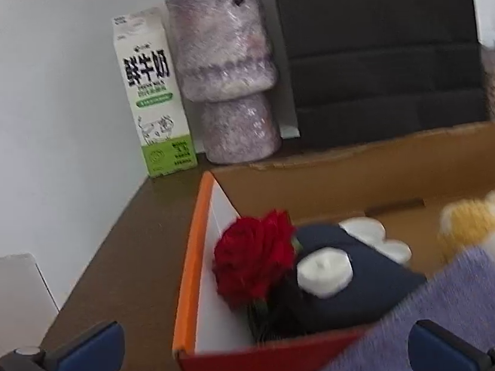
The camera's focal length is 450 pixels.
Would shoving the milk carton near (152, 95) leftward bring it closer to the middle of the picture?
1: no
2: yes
1

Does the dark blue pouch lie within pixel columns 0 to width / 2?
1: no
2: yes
1

